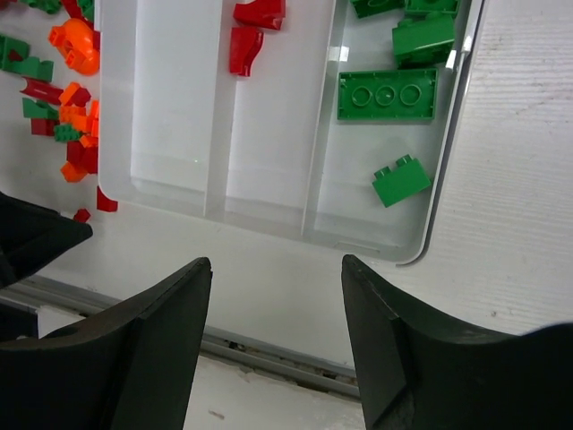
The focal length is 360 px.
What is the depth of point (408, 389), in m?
0.067
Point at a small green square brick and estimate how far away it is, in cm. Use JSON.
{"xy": [64, 132], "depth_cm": 33.9}
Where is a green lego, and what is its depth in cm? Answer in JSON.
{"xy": [395, 185], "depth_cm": 22.4}
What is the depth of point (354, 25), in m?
0.244
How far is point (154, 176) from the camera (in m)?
0.321
